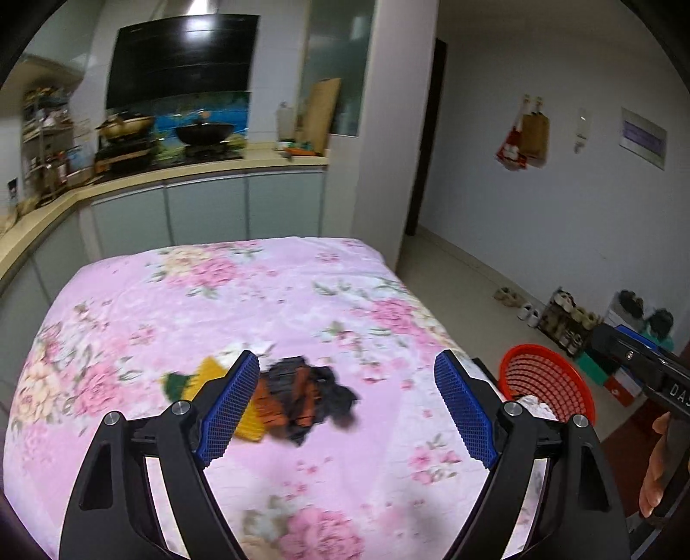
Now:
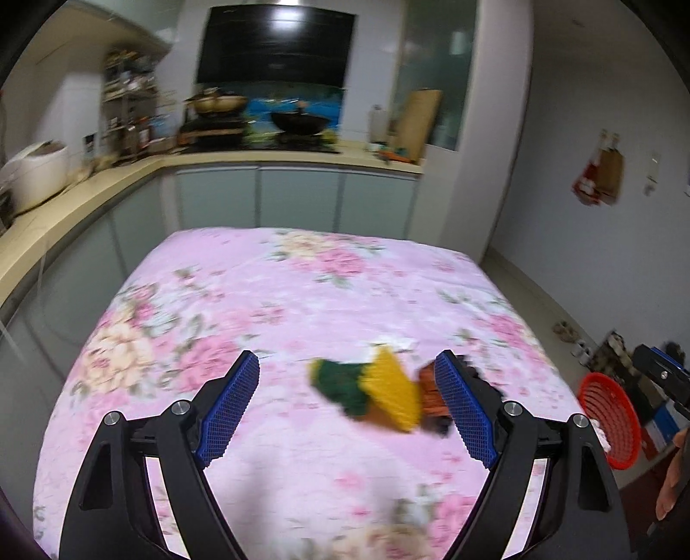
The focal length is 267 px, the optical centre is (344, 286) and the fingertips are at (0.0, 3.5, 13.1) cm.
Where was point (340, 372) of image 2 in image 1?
[180, 384]
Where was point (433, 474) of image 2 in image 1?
[286, 486]
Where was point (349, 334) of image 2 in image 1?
[209, 344]
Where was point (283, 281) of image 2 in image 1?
[158, 301]
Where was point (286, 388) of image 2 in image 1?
[150, 403]
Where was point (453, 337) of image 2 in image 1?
[321, 333]
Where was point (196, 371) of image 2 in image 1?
[87, 396]
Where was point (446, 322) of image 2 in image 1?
[316, 317]
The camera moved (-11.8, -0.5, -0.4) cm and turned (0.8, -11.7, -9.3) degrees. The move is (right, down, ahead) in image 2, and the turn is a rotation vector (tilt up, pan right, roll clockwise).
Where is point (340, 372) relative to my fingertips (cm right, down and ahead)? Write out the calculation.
In image 1: (180, 384)
Lens distortion: too large to triangulate
Depth by eye ≈ 23.2 cm
Right of the camera ≈ -0.4 cm
Down from the camera ≈ 7.8 cm
From the fingertips = (right, down, depth) − fingertips = (-0.4, 7.8, 23.2) − (0.0, 3.5, 13.1) = (-0.4, 4.3, 10.1) cm
Would closing now pinch that exact spot? no
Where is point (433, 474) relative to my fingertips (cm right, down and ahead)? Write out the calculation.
In image 1: (286, 486)
Lens distortion: too large to triangulate
Depth by eye ≈ 18.0 cm
Right of the camera ≈ 7.8 cm
Down from the camera ≈ 16.5 cm
From the fingertips = (right, down, depth) − fingertips = (7.8, 16.5, 18.0) − (0.0, 3.5, 13.1) = (7.8, 13.0, 4.9) cm
Would closing now pinch that exact spot? no
